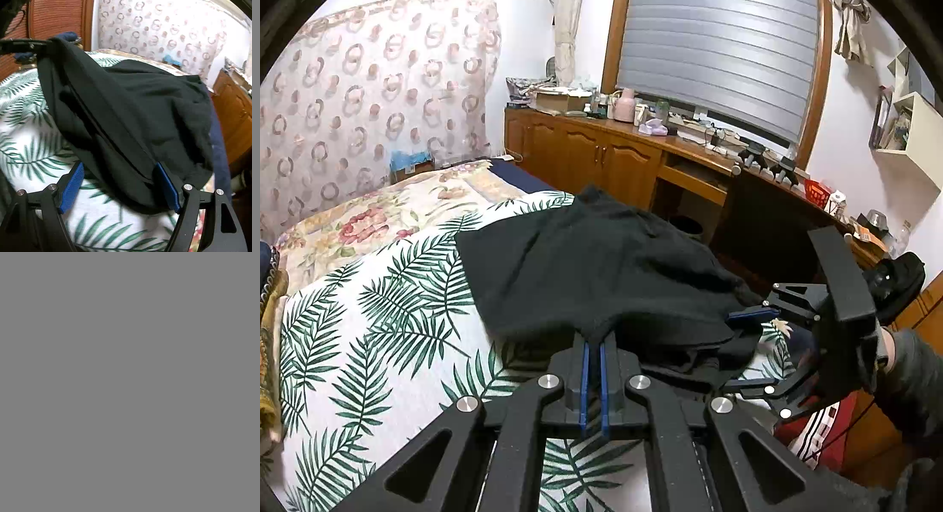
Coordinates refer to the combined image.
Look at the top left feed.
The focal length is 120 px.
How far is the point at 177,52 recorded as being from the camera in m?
1.626

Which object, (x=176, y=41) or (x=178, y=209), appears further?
(x=176, y=41)

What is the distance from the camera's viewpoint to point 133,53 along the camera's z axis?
1905mm

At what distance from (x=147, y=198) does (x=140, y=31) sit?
2253 mm

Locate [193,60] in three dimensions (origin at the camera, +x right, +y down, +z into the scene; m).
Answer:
(1.164, -1.132, 1.582)

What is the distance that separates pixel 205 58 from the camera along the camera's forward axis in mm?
1464

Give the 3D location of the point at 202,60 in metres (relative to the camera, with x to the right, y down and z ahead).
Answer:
(1.314, -1.134, 1.505)

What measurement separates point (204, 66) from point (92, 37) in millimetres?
2134

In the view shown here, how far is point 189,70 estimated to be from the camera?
174.0cm

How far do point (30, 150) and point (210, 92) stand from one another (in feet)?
7.619

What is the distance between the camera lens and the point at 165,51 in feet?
5.534

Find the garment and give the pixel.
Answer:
(140, 108)

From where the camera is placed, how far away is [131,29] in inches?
62.11

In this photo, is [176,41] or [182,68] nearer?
[176,41]

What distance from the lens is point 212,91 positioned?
1.659m

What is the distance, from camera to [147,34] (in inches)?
62.19

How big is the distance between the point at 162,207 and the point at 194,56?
2.228 metres
